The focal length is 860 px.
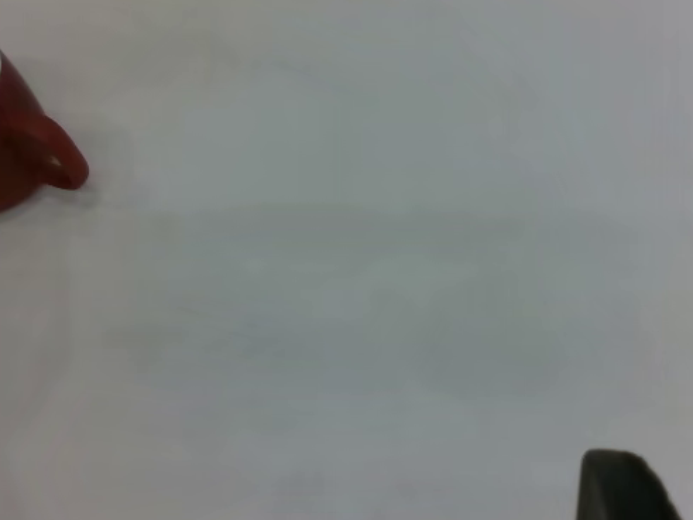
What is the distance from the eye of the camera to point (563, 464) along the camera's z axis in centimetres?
47.8

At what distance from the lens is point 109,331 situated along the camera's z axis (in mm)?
515

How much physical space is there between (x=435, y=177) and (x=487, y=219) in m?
0.046

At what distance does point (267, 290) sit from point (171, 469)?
4.78 inches

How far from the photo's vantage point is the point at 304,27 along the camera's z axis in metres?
0.638

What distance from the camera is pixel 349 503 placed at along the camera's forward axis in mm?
465

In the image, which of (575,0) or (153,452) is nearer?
(153,452)

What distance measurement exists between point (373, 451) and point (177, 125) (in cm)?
26.3

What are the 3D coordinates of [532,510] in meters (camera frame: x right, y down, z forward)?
(0.101, 0.136, 0.465)

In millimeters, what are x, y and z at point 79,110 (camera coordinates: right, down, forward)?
(-183, -102, 596)

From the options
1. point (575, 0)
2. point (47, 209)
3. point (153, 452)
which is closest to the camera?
point (153, 452)

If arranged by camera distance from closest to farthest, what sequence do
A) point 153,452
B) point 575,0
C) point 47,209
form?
point 153,452, point 47,209, point 575,0

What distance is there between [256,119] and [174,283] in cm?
13.6

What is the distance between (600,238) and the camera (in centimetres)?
55.2

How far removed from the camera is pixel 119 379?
500mm

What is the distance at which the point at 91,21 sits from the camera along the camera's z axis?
637mm

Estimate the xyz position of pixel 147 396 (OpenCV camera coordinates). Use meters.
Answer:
(-0.114, 0.078, 0.494)

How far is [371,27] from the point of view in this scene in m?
0.639

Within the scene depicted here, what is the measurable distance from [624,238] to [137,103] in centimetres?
33.9

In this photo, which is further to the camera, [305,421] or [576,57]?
[576,57]

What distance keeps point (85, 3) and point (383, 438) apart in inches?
15.58

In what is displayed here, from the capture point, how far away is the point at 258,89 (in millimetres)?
608

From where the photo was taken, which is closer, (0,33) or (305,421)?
(305,421)
